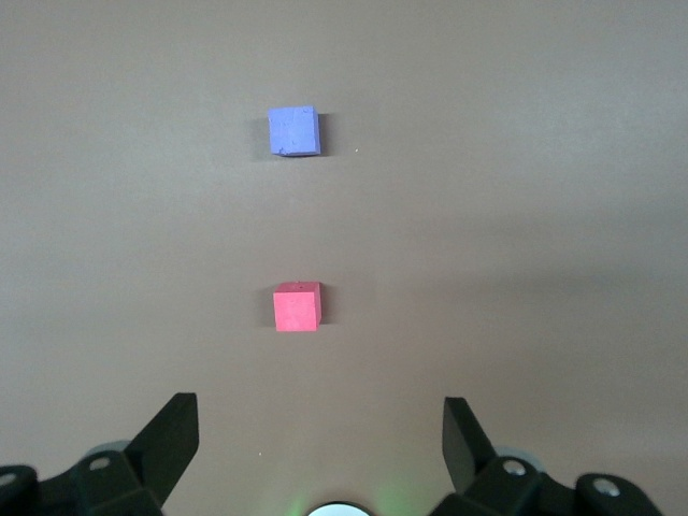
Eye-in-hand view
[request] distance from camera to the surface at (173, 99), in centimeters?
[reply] 60.6 centimeters
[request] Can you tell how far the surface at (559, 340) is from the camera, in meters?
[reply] 0.648 meters
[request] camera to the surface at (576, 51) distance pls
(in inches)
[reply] 22.4 inches
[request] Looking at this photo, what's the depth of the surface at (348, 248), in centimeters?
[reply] 63.7 centimeters
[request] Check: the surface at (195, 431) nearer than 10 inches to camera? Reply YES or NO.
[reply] YES
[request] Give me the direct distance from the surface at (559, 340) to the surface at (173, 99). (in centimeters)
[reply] 68.9 centimeters
